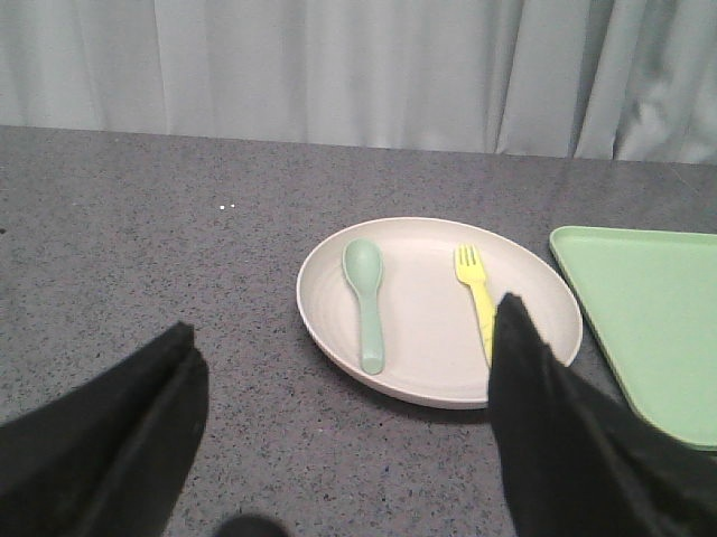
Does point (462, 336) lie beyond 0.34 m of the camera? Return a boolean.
True
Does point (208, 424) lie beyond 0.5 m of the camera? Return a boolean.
False
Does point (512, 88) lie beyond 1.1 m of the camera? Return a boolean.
False
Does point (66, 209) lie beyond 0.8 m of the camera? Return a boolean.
False
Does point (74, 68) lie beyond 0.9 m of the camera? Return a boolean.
False
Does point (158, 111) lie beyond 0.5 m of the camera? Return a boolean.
True
